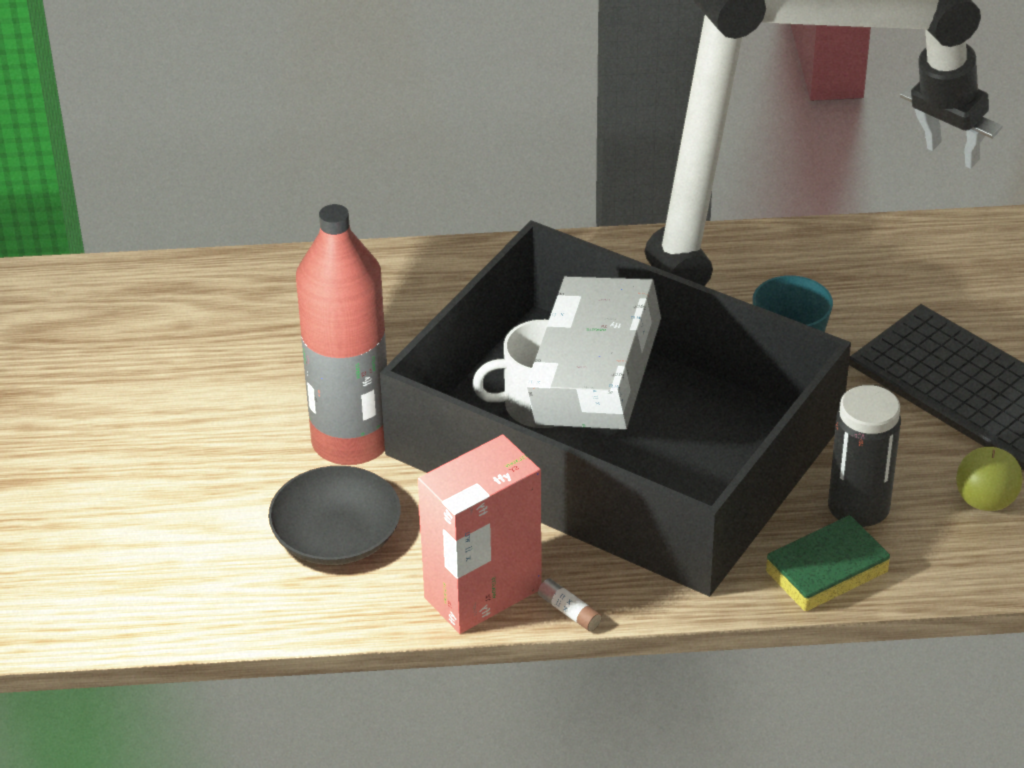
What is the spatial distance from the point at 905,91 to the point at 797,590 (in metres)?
0.641

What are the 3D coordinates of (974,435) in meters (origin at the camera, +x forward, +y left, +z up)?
(2.707, -0.500, -0.056)

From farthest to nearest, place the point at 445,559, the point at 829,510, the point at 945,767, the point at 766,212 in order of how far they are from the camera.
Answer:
the point at 766,212 > the point at 945,767 > the point at 829,510 > the point at 445,559

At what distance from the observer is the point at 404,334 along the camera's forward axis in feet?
9.370

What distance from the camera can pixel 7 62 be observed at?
3.558m

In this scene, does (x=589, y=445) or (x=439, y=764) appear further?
(x=439, y=764)

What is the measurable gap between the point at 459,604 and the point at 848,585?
398 millimetres

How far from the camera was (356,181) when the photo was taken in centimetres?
460.1

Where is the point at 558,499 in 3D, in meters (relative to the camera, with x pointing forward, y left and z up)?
(2.591, -0.048, -0.119)

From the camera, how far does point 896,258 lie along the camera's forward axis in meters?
2.945

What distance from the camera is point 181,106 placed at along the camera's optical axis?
4781 mm

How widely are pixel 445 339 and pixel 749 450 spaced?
350 millimetres

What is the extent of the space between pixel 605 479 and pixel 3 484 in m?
0.658

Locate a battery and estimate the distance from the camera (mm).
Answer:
(569, 604), 2518 mm

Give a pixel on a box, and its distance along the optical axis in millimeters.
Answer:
[481,533], 2444 millimeters

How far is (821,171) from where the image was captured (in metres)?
4.604

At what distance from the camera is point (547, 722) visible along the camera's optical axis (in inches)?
143.51

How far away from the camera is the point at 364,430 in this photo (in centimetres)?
267.0

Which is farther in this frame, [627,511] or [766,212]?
[766,212]
